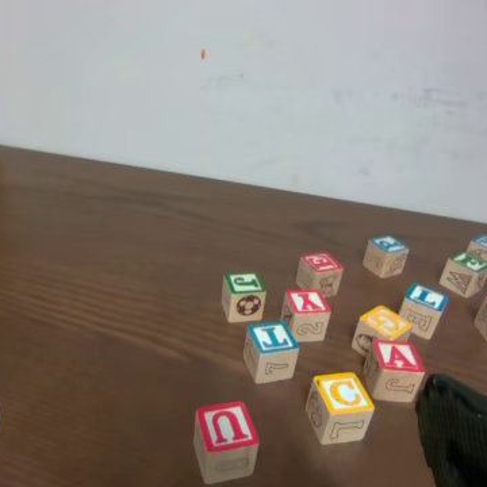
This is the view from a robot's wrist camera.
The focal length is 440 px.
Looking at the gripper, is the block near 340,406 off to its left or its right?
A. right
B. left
A. right
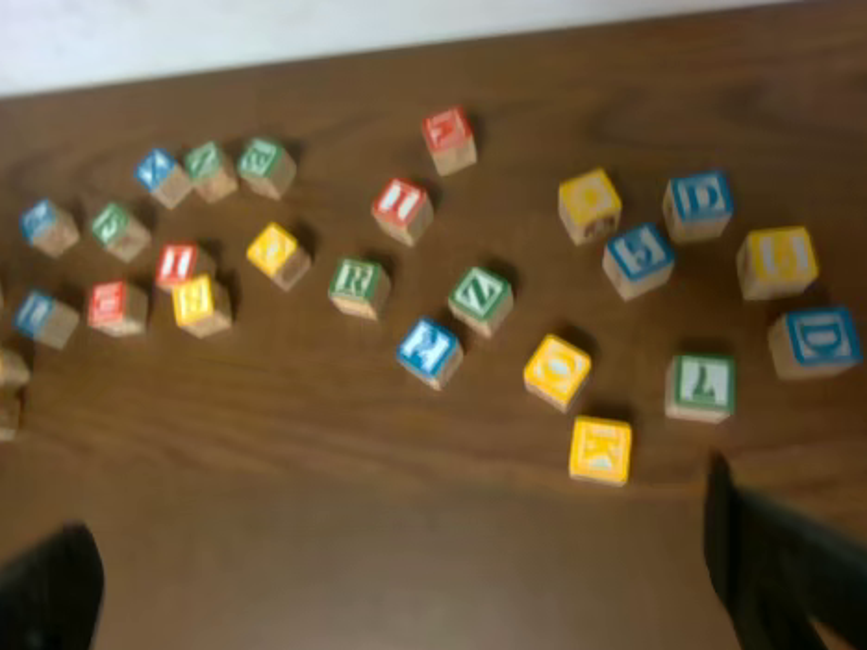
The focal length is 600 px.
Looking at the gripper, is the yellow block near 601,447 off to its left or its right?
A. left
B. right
B. right
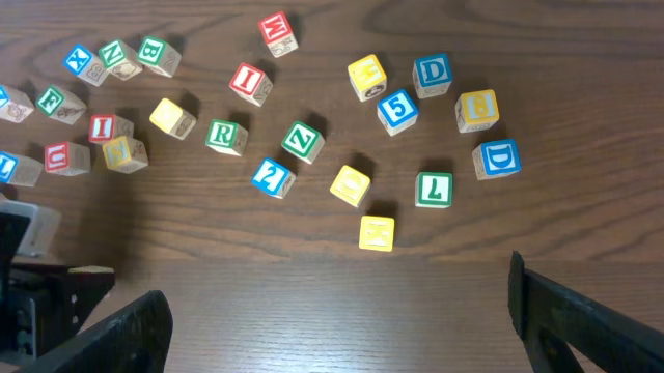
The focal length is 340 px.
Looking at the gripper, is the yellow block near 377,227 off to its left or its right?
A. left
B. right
B. right
